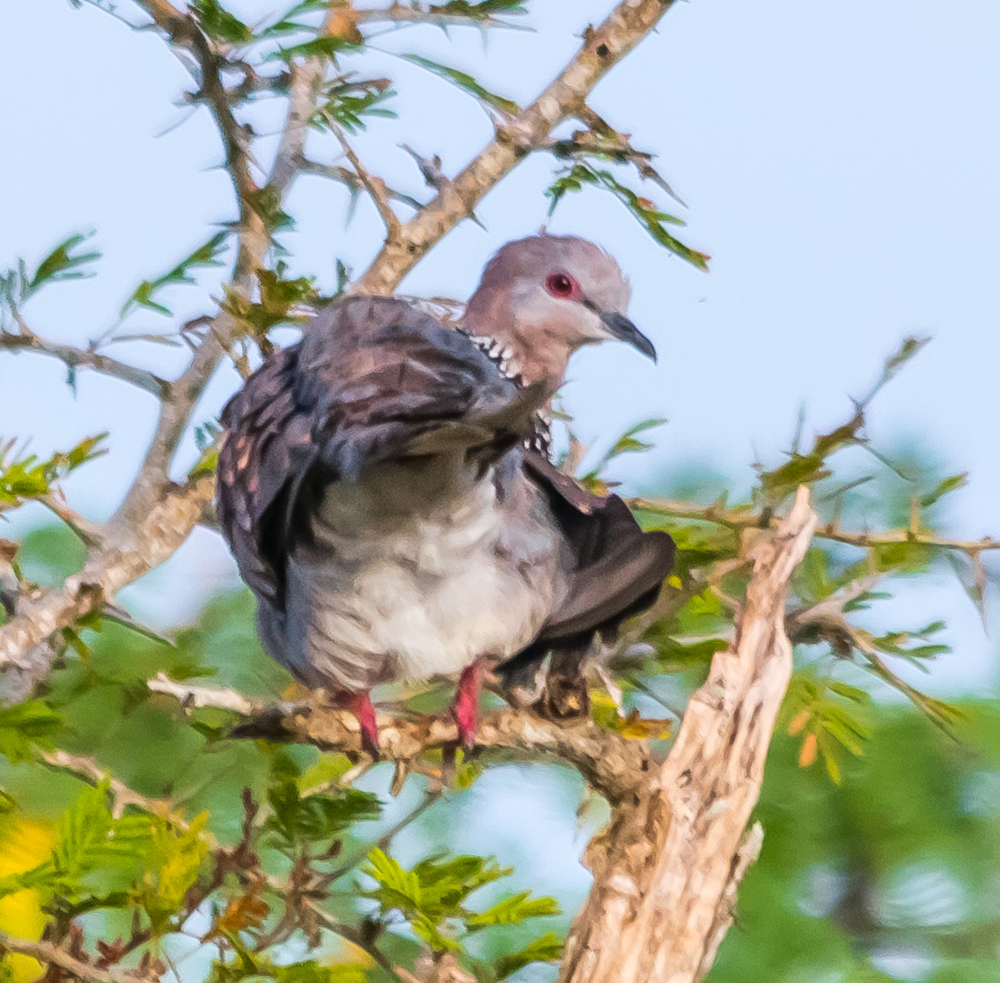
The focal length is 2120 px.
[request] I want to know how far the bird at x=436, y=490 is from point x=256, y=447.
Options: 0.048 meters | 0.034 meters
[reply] 0.048 meters
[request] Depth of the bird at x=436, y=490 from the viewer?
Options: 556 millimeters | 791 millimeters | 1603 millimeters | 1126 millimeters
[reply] 556 millimeters
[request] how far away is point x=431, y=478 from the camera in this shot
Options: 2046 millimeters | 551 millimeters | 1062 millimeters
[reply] 551 millimeters
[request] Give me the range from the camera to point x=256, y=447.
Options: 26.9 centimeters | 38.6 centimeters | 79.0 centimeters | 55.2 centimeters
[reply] 55.2 centimeters
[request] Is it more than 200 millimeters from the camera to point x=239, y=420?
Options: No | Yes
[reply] Yes
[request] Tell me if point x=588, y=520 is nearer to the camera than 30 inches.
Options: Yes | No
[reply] Yes
